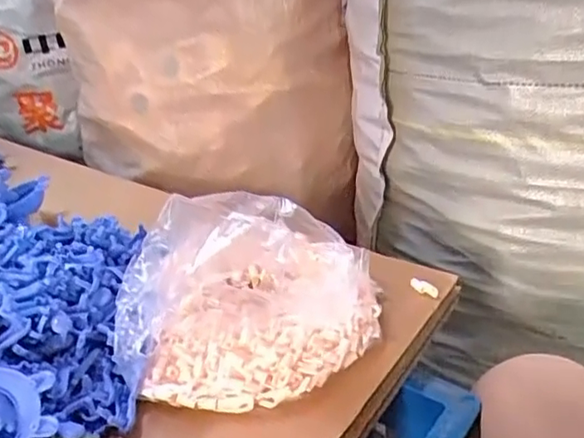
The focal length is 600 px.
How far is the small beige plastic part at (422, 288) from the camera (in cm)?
50.4
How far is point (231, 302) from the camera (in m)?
0.398
